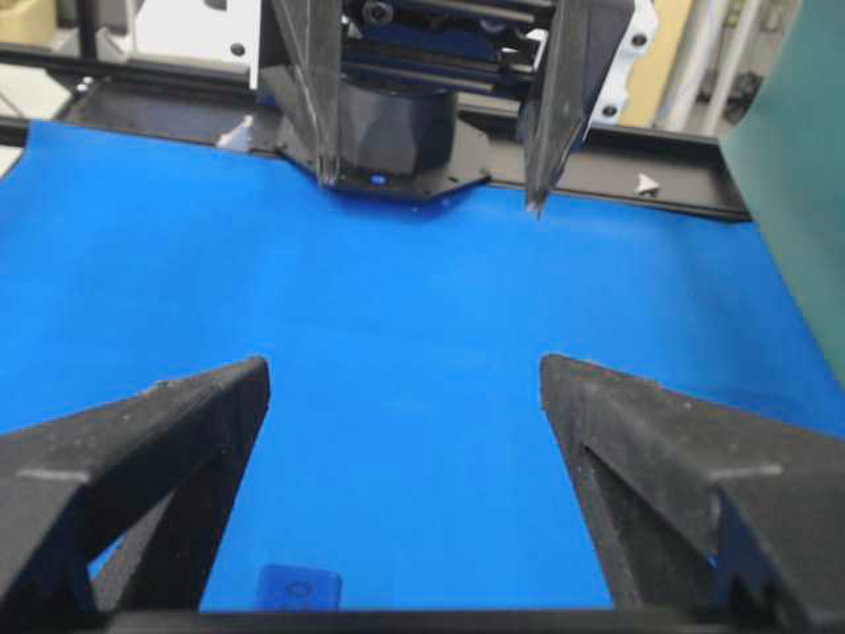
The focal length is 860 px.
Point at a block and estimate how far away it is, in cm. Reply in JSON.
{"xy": [297, 587], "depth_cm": 42.5}
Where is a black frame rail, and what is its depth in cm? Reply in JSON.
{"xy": [660, 172], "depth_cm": 85.0}
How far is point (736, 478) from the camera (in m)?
0.087
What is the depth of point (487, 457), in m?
0.537
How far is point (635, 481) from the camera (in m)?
0.111
